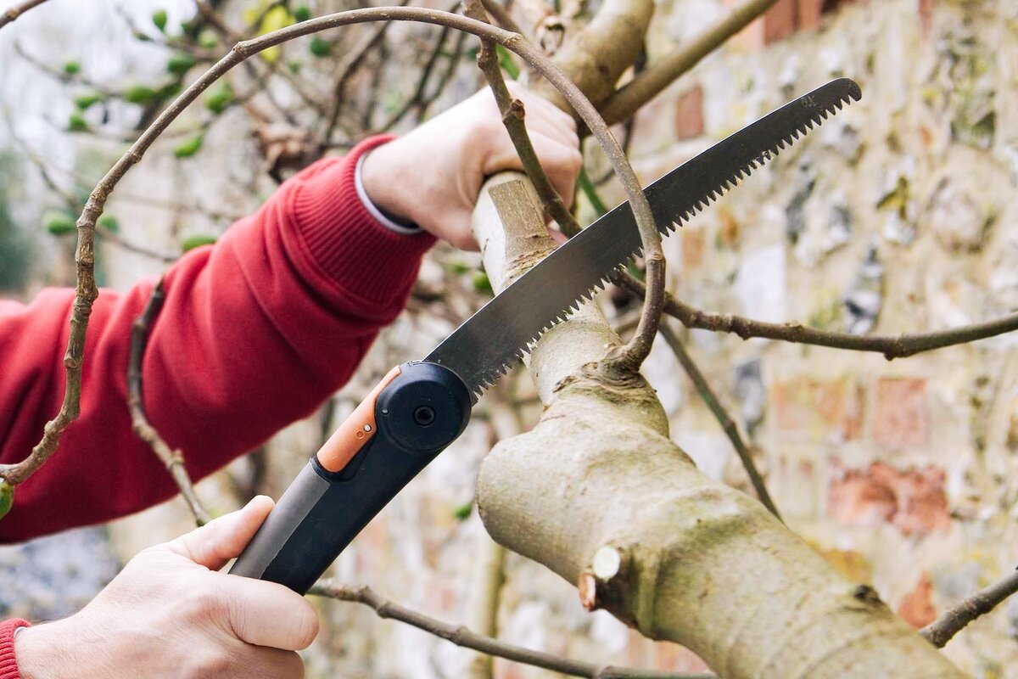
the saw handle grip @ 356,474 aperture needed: 3.5 centimetres
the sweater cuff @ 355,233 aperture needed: 9.0 centimetres
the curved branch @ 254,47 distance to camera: 57.4 centimetres
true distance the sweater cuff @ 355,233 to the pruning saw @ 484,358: 33.3 centimetres
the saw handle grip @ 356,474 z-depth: 58.1 centimetres
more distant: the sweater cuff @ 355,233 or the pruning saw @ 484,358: The sweater cuff
